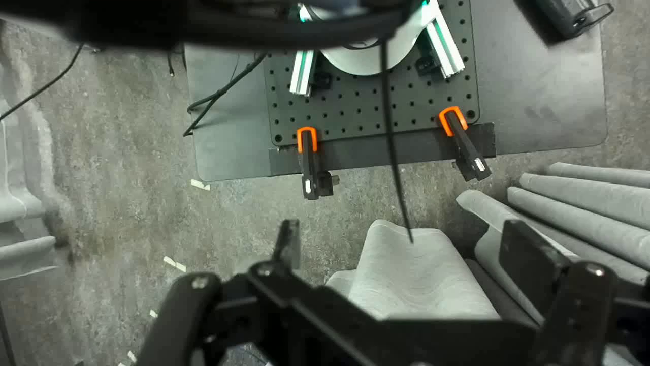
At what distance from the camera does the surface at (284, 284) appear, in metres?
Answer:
It's 0.108 m away.
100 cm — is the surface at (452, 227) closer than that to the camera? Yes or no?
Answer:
no
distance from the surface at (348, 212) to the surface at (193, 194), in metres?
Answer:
Looks like 0.770 m.
